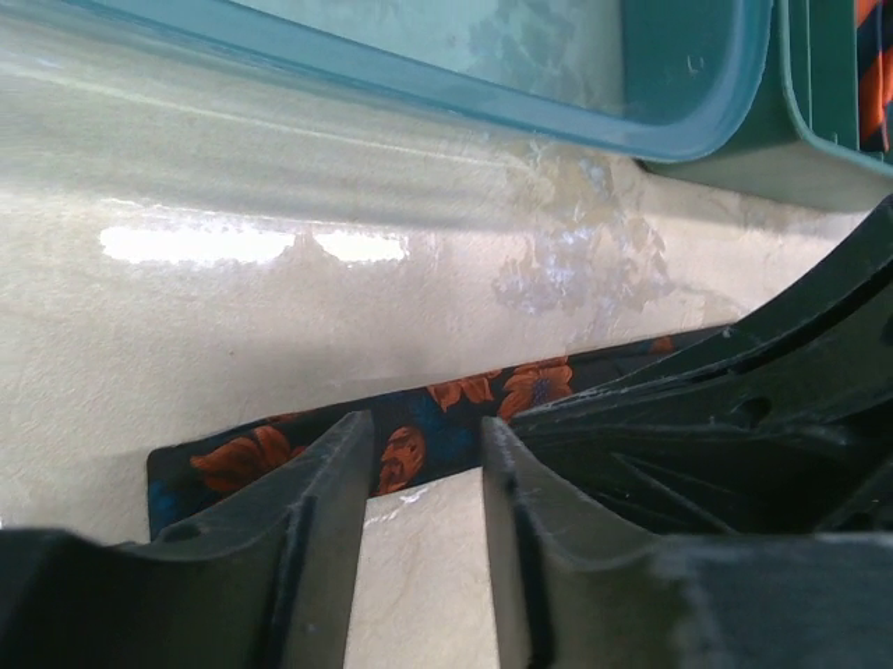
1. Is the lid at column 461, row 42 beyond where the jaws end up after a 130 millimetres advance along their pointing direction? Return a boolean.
true
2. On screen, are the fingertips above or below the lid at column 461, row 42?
below
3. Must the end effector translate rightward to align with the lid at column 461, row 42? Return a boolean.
true
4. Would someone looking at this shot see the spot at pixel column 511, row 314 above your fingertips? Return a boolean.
true
